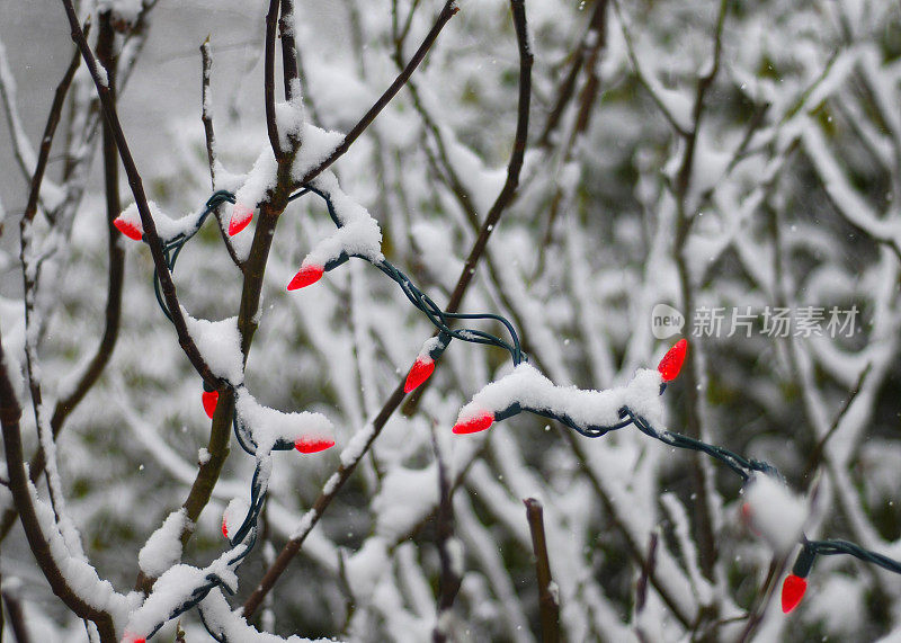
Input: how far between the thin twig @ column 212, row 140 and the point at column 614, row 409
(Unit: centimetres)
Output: 42.1 cm
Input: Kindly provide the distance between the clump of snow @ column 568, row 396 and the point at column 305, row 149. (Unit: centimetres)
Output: 25.9 cm
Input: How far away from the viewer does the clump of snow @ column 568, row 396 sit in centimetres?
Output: 54.4 cm
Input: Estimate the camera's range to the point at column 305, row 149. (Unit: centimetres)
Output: 56.0 cm
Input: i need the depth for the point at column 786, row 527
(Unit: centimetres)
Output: 50.6 cm
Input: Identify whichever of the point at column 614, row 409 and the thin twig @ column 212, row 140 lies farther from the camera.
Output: the thin twig @ column 212, row 140
